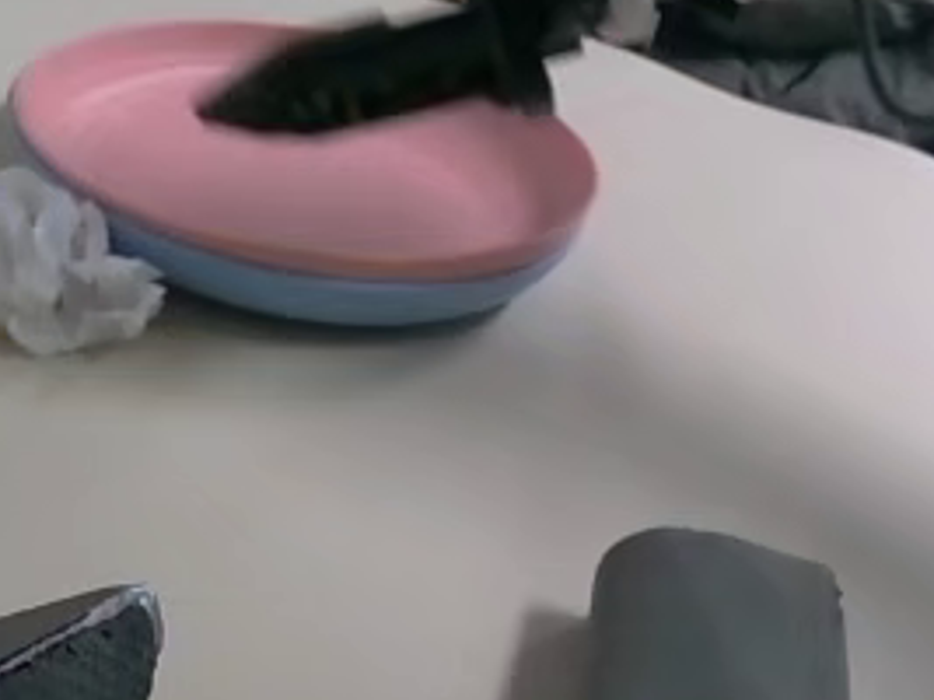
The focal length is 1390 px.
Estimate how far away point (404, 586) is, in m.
0.332
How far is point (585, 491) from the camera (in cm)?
38.2
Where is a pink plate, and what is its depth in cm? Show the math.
Position in the image: (467, 190)
Edge pixels: (33, 67), (560, 245)
Apparent span = √((560 - 33)² + (245 - 67)²) = 556 px
True span ≈ 18.7 cm
Distance = focal length × true span / apparent span = 1390 × 18.7 / 556 = 46.8 cm
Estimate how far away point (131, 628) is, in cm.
9.7
